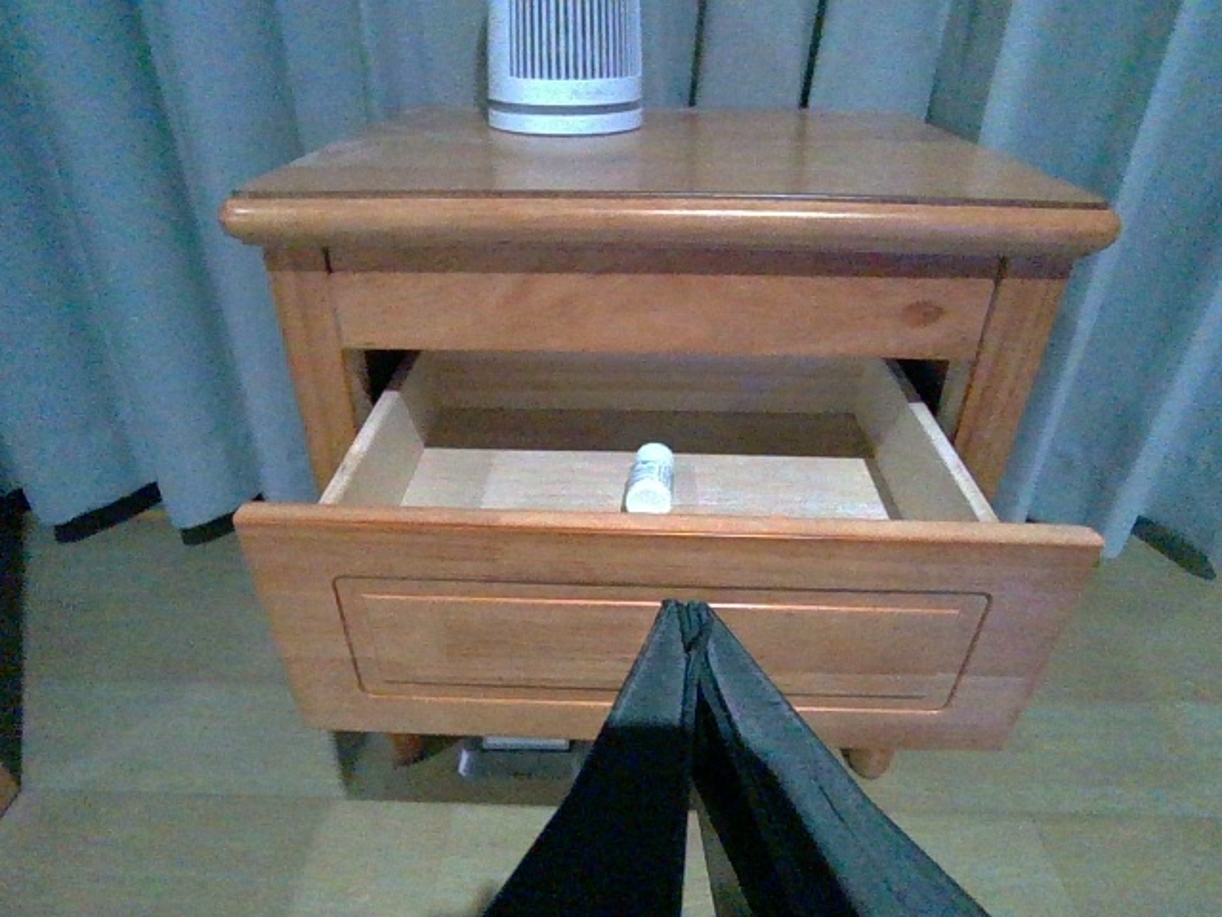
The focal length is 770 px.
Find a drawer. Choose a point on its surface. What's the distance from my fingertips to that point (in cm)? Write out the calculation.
Where the fingertips would meet: pixel (677, 630), depth ≈ 10.2 cm
Drawer: pixel (468, 587), depth ≈ 36.6 cm
Forward = object depth − fingertip depth = 36.6 − 10.2 = 26.4 cm
Right of the fingertips ≈ -7.7 cm
Down from the fingertips ≈ 3.5 cm
Distance = √(forward² + right² + down²) = √(26.4² + (-7.7)² + 3.5²) = 27.7 cm
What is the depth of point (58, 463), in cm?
82.8
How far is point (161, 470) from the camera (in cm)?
83.9
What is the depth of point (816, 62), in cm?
71.6
